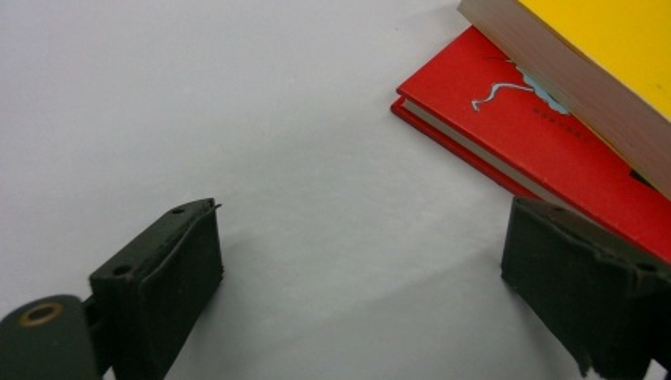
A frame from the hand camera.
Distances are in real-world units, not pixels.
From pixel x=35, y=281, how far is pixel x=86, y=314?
2.4 in.

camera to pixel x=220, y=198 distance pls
4.4 in.

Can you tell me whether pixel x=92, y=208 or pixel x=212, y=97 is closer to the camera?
Pixel x=92, y=208.

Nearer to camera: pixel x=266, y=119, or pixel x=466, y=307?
Pixel x=466, y=307.

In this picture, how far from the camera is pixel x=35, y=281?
3.9 in.

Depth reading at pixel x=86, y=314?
2.2 in.

